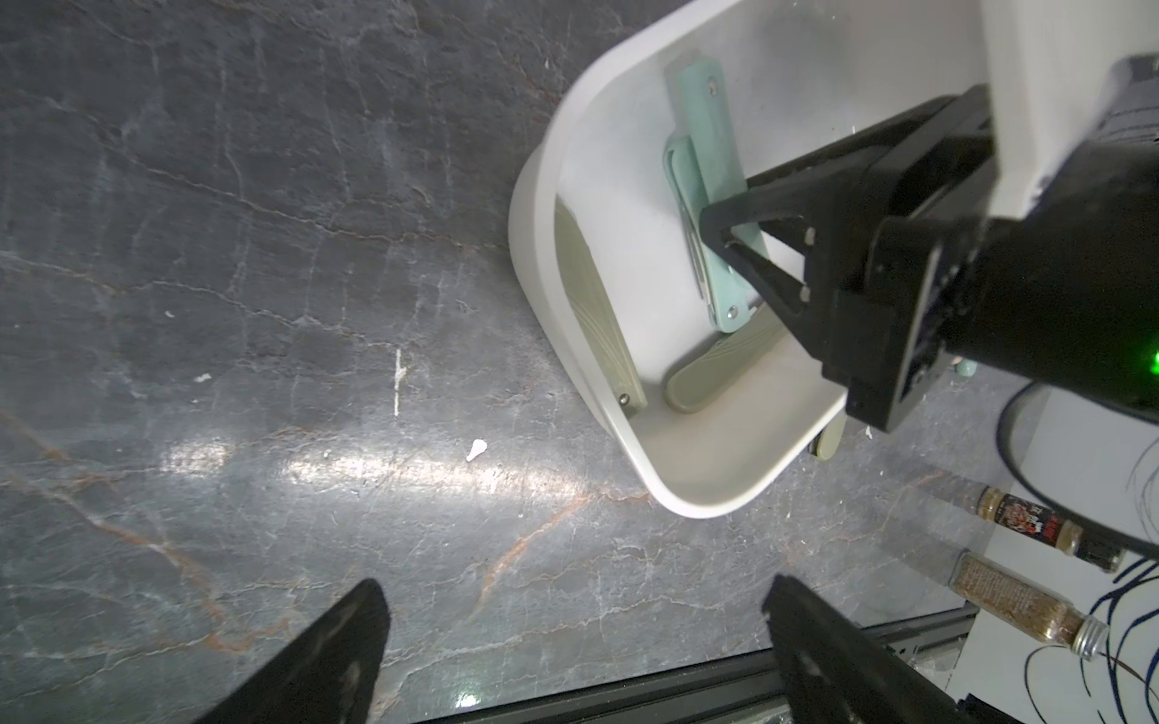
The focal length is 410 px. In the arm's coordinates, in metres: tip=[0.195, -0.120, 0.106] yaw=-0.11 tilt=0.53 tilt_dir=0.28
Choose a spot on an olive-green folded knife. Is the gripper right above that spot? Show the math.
Olive-green folded knife: at (707, 369)
Going straight down, the gripper lands at: (468, 431)
Offset right in the image ≈ 0.128 m
Offset up in the image ≈ 0.012 m
Image right, in the arm's axes = (cos(yaw), sin(yaw)) = (cos(-0.11), sin(-0.11)) = (0.994, -0.110)
Image up, in the arm's axes = (-sin(yaw), cos(yaw)) = (0.110, 0.994)
Move = offset right × image right + offset up × image up = 0.128 × (0.994, -0.110) + 0.012 × (0.110, 0.994) = (0.129, -0.002) m
Goal = tip + move = (0.195, -0.120) + (0.129, -0.002) = (0.324, -0.122) m
Distance to move = √(0.129² + (-0.002)²) = 0.129 m
Lined up (within 0.02 m)? 0.129 ≥ 0.02, so no
